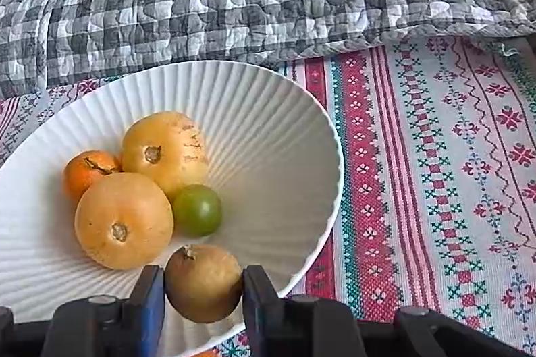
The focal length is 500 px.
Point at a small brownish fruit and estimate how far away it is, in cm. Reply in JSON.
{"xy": [204, 282], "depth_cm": 13.3}
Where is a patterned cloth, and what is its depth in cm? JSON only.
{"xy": [476, 176], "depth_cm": 25.3}
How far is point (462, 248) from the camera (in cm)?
22.0
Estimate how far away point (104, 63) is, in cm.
41.2
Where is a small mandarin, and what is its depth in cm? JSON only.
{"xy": [88, 170], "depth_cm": 28.1}
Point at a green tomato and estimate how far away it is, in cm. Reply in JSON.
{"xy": [196, 210], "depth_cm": 26.2}
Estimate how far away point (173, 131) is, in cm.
27.9
